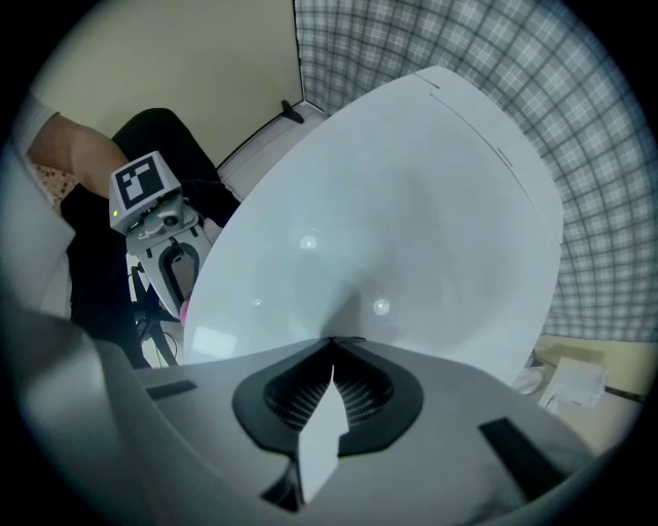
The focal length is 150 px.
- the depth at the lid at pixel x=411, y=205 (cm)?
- 12.9 centimetres.
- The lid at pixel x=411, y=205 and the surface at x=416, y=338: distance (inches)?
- 4.8 inches.
